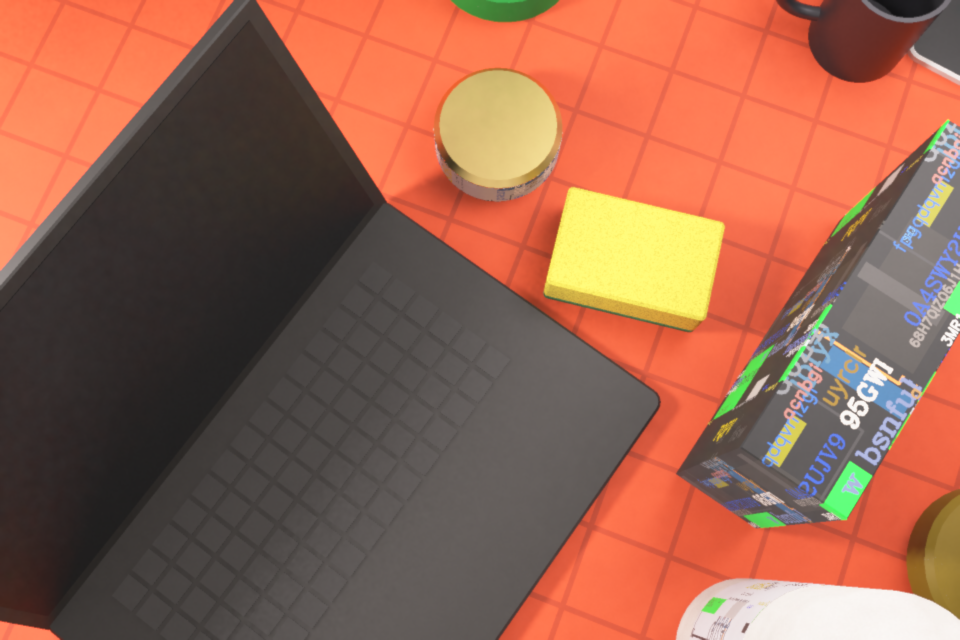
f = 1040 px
Query: What distance is there between the can at pixel <497, 134> and the box at pixel <843, 354>?
Result: 274 mm
Query: What's the camera's distance to the laptop at pixel <279, 389>?
Result: 665 mm
Query: Which is farther from the spot the photo was taken from, the sponge at pixel <634, 260> or the box at pixel <843, 354>?
Result: The sponge
